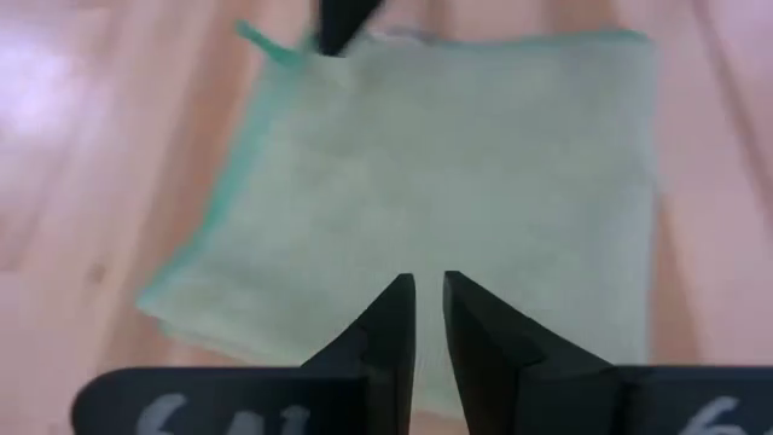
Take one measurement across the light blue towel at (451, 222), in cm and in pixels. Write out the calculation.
True size ≈ 20.7 cm
Edge pixels: (206, 221), (653, 223)
Apparent size = √((653 - 206)² + (223 - 221)²) = 447 px
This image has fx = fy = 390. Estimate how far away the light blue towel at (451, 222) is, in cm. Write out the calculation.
Depth = focal length × true size / apparent size = 390 × 20.7 / 447 = 18.1 cm
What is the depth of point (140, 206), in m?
0.212
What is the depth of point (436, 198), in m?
0.182
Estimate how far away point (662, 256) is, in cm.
15.4
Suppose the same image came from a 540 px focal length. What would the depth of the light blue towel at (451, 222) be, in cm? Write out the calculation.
Depth = focal length × true size / apparent size = 540 × 20.7 / 447 = 25.0 cm
